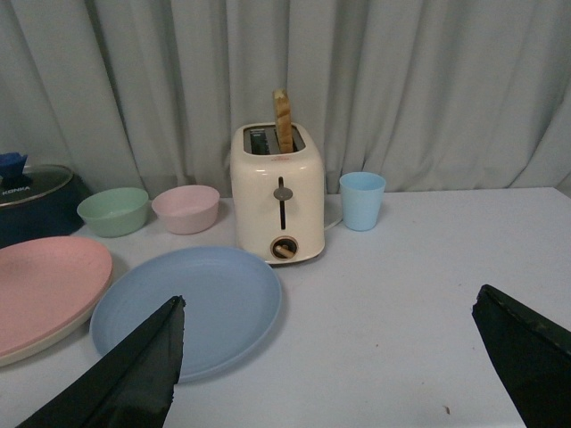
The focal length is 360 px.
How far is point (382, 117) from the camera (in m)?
0.628
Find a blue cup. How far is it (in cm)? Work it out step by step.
Position in the image: (359, 220)
Opposite edges: (362, 172), (362, 230)
Size in pixels = 230 - 172 = 58 px
True size ~ 10.4 cm
Distance = focal length * true size / size in pixels = 360 * 10.4 / 58 = 64.6 cm
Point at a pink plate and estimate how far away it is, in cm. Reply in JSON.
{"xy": [54, 278], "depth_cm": 51.5}
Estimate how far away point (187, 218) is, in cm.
59.4
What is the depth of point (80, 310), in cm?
41.3
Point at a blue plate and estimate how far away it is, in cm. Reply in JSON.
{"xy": [228, 287], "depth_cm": 49.2}
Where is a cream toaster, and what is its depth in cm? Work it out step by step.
Position in the image: (278, 187)
Opposite edges: (232, 193), (324, 193)
Size in pixels = 324 - 232 = 92 px
True size ~ 12.8 cm
Distance = focal length * true size / size in pixels = 360 * 12.8 / 92 = 50.1 cm
